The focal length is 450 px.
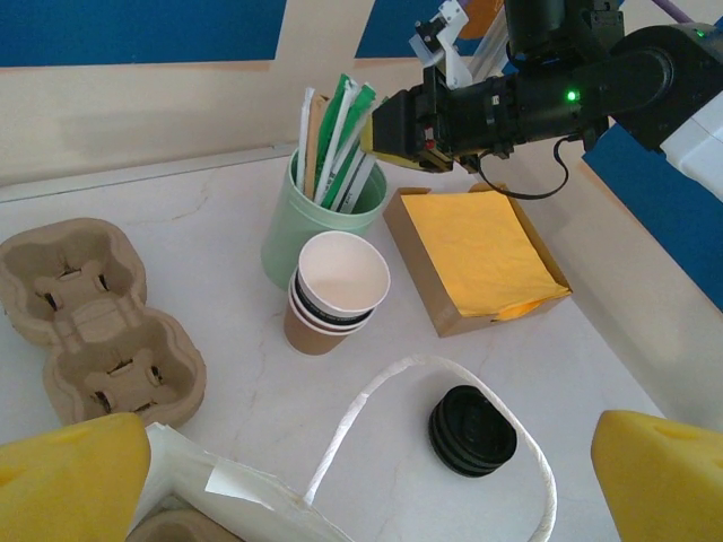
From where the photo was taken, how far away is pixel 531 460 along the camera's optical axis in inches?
20.45

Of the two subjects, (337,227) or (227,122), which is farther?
(227,122)

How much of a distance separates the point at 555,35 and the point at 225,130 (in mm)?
446

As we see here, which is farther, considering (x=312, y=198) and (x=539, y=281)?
(x=539, y=281)

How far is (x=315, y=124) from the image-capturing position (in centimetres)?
43.9

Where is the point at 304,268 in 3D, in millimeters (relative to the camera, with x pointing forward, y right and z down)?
(397, -51, -2)

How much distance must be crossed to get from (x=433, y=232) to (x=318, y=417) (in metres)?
0.288

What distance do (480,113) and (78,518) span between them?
35.5 centimetres

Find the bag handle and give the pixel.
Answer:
(511, 417)

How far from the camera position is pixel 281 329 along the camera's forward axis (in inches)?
19.84

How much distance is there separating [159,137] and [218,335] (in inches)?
10.94

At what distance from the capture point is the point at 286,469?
0.426 metres

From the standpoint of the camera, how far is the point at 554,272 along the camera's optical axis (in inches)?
25.45

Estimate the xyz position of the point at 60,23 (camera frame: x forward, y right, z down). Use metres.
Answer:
(0.404, -0.277, -0.227)

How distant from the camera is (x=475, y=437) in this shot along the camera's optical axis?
18.63 inches

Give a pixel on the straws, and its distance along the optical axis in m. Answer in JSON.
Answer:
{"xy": [340, 129], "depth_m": 0.439}

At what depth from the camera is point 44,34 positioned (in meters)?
0.405

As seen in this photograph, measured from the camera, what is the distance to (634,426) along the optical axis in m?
0.082

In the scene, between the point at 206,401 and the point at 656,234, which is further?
the point at 656,234
